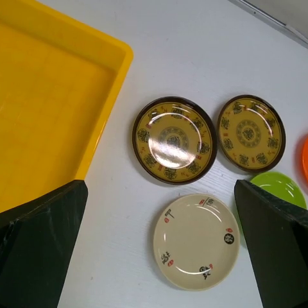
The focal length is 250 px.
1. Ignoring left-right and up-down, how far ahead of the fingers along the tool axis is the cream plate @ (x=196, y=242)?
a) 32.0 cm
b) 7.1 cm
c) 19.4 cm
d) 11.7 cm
b) 7.1 cm
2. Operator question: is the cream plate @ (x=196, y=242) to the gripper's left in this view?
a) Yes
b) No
b) No
